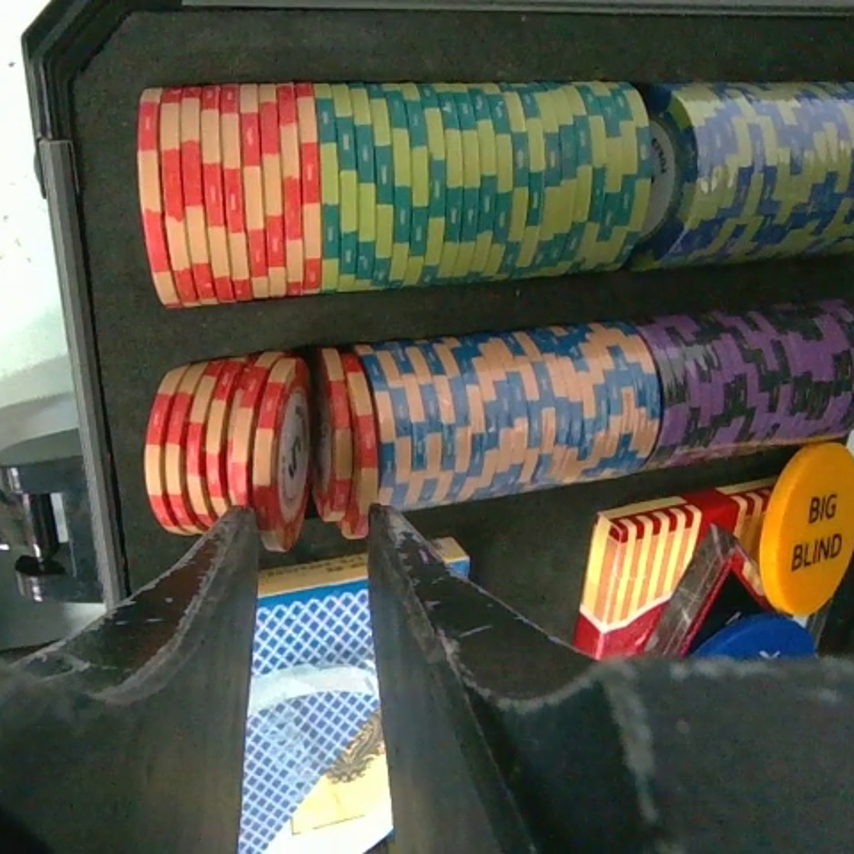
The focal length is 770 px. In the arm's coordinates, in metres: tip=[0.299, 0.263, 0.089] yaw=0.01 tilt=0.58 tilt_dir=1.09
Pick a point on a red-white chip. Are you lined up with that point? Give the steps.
Red-white chip: at (278, 445)
Spot straight below the gripper: (293, 490)
Offset right in the image ≈ -0.004 m
Offset up in the image ≈ 0.012 m
Image right, in the arm's axes = (cos(yaw), sin(yaw)) = (cos(0.01), sin(0.01)) = (1.000, 0.010)
Image up, in the arm's axes = (-sin(yaw), cos(yaw)) = (-0.010, 1.000)
Move = offset right × image right + offset up × image up = -0.004 × (1.000, 0.010) + 0.012 × (-0.010, 1.000) = (-0.004, 0.012) m
New position = tip + move = (0.299, 0.263) + (-0.004, 0.012) = (0.295, 0.275) m
Distance to move = √((-0.004)² + 0.012²) = 0.013 m
Lined up (within 0.02 m)? 0.013 < 0.02, so yes
